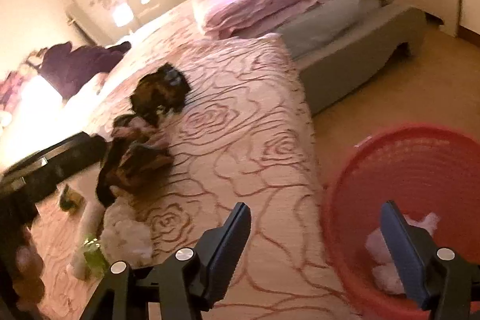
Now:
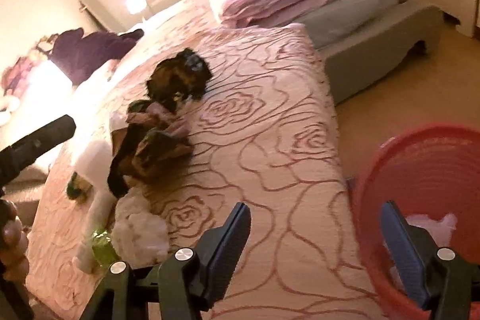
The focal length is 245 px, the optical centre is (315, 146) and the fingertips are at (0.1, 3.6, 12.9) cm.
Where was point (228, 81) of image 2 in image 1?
[206, 93]
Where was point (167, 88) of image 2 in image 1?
[149, 102]
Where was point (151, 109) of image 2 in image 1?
[133, 123]
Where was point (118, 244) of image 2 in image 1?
[106, 249]
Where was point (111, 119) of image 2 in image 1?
[98, 133]
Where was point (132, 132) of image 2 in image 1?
[117, 145]
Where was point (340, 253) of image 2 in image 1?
[305, 252]
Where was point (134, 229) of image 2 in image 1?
[120, 235]
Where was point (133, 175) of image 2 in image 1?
[119, 186]
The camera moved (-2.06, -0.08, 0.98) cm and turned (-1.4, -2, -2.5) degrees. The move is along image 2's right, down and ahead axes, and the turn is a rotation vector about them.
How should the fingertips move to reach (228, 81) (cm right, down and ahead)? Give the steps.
Same point in image 1: (206, 93)
Lens distortion: too large to triangulate
Depth by eye ~ 29.9 cm
Right of the camera ~ -11.4 cm
Down from the camera ~ -8.6 cm
Offset = (right, down, depth) - fingertips = (-11.4, -8.6, 29.9) - (0.1, 3.6, 12.9) = (-11.5, -12.2, 17.0) cm
Between the fingers? no
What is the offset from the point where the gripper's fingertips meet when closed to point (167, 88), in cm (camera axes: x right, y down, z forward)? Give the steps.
Same point in image 1: (149, 102)
Lens distortion: too large to triangulate
Depth by eye ~ 26.9 cm
Right of the camera ~ -19.2 cm
Down from the camera ~ -7.5 cm
Offset = (right, down, depth) - fingertips = (-19.2, -7.5, 26.9) - (0.1, 3.6, 12.9) = (-19.3, -11.1, 14.0) cm
Between the fingers? no
